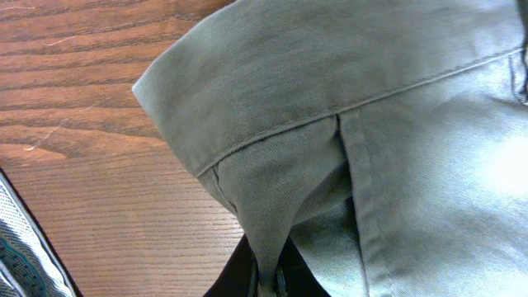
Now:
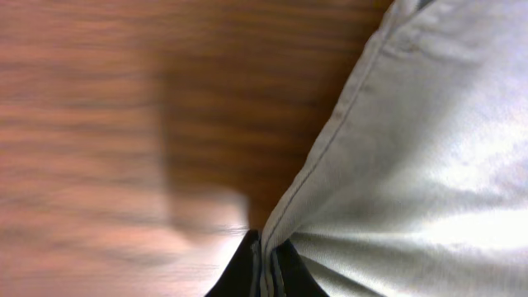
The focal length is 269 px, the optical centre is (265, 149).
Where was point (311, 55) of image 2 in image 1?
out of view
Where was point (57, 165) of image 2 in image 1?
[126, 71]
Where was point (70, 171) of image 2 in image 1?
[134, 74]
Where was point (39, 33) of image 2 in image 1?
out of view
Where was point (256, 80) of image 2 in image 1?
out of view
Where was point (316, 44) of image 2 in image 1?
out of view
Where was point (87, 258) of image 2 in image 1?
[155, 137]
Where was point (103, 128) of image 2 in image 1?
[150, 38]
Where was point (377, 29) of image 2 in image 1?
out of view
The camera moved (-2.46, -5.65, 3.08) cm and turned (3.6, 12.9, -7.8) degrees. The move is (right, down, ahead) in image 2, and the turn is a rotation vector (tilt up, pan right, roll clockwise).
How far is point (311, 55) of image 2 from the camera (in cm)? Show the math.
In image 1: out of view, so can't triangulate
Depth ≈ 11.1 cm
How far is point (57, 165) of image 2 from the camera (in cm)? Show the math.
In image 1: (126, 71)
Lens distortion: small
Without the rotation = (126, 71) rotated by (-3.6, -12.9, 7.8) degrees = (55, 54)
Shift in y = 54 − 165 = -111 px
Pixels from centre = 54 − 149 = -95 px
Depth = (focal length × move down − pixels from centre × move ahead) / shift = (269 × (-5.65) − (-95) × 3.08) / (-111) = (-1519.85 − (-292.6)) / (-111) = -1227.25 / (-111) = 11.1 cm
